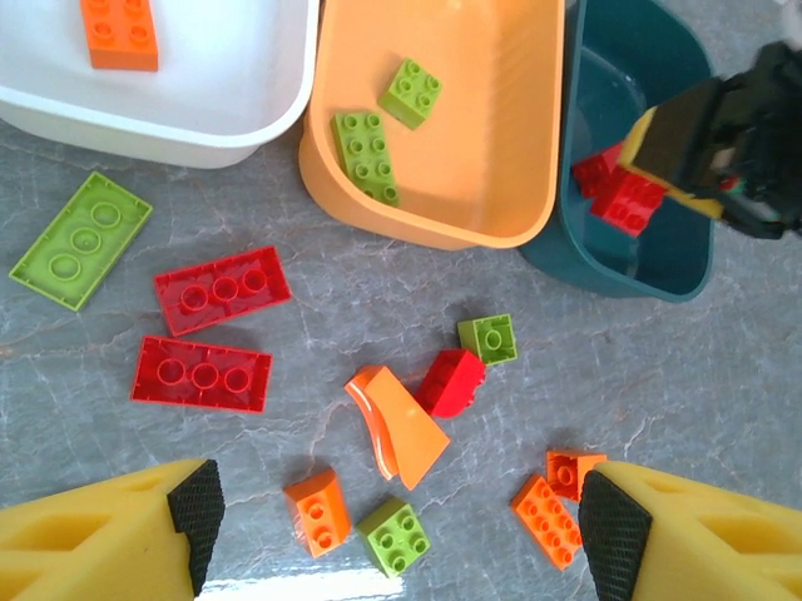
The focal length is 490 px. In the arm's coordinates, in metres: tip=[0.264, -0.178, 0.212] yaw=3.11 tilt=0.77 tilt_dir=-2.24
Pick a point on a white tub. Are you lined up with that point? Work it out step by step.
White tub: at (214, 114)
Spot straight below the gripper: (220, 413)
Offset right in the image ≈ -0.011 m
Offset up in the image ≈ 0.170 m
Image right, in the arm's axes = (cos(yaw), sin(yaw)) = (cos(3.11), sin(3.11)) = (-1.000, 0.032)
Image up, in the arm's axes = (-sin(yaw), cos(yaw)) = (-0.032, -1.000)
Move = offset right · image right + offset up · image up = -0.011 · (-1.000, 0.032) + 0.170 · (-0.032, -1.000) = (0.006, -0.170) m
Goal = tip + move = (0.264, -0.178) + (0.006, -0.170) = (0.270, -0.348) m
Distance to move = √(0.006² + (-0.170)²) = 0.170 m
Lined up (within 0.02 m)? 0.170 ≥ 0.02, so no
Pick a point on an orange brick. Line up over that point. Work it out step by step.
Orange brick: at (120, 28)
Spot straight below the gripper: (220, 413)
Offset right in the image ≈ -0.060 m
Offset up in the image ≈ 0.196 m
Image right, in the arm's axes = (cos(yaw), sin(yaw)) = (cos(3.11), sin(3.11)) = (-1.000, 0.032)
Image up, in the arm's axes = (-sin(yaw), cos(yaw)) = (-0.032, -1.000)
Move = offset right · image right + offset up · image up = -0.060 · (-1.000, 0.032) + 0.196 · (-0.032, -1.000) = (0.054, -0.198) m
Goal = tip + move = (0.264, -0.178) + (0.054, -0.198) = (0.318, -0.376) m
Distance to move = √(0.054² + (-0.198)²) = 0.205 m
Lined up before the move (within 0.02 m)? 0.205 ≥ 0.02, so no
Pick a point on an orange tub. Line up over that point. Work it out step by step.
Orange tub: at (501, 127)
Spot straight below the gripper: (220, 413)
Offset right in the image ≈ 0.189 m
Offset up in the image ≈ 0.202 m
Image right, in the arm's axes = (cos(yaw), sin(yaw)) = (cos(3.11), sin(3.11)) = (-1.000, 0.032)
Image up, in the arm's axes = (-sin(yaw), cos(yaw)) = (-0.032, -1.000)
Move = offset right · image right + offset up · image up = 0.189 · (-1.000, 0.032) + 0.202 · (-0.032, -1.000) = (-0.195, -0.196) m
Goal = tip + move = (0.264, -0.178) + (-0.195, -0.196) = (0.069, -0.374) m
Distance to move = √((-0.195)² + (-0.196)²) = 0.276 m
Lined up before the move (within 0.02 m)? 0.276 ≥ 0.02, so no
